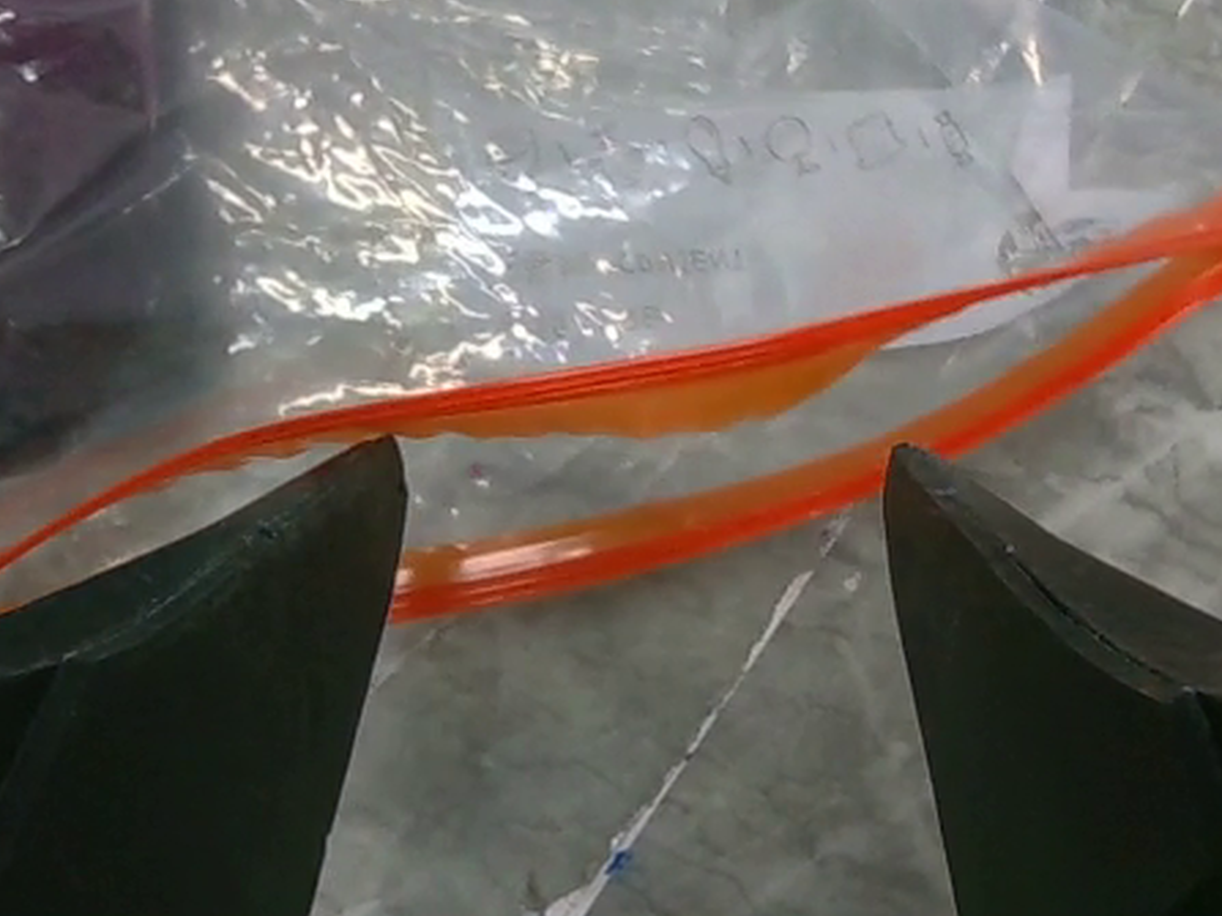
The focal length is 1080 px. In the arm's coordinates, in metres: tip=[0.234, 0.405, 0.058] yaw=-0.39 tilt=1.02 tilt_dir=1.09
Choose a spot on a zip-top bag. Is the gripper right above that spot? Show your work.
Zip-top bag: at (602, 17)
Going straight down, the gripper lands at: (615, 477)
Error right in the image ≈ -0.004 m
Error up in the image ≈ 0.086 m
Image right, in the arm's axes = (cos(yaw), sin(yaw)) = (cos(-0.39), sin(-0.39)) = (0.925, -0.380)
Image up, in the arm's axes = (-sin(yaw), cos(yaw)) = (0.380, 0.925)
Move = error right × image right + error up × image up = -0.004 × (0.925, -0.380) + 0.086 × (0.380, 0.925) = (0.029, 0.081) m
Goal = tip + move = (0.234, 0.405) + (0.029, 0.081) = (0.263, 0.486) m
Length of the move = √(0.029² + 0.081²) = 0.086 m
Lined up (within 0.02 m)? 0.086 ≥ 0.02, so no
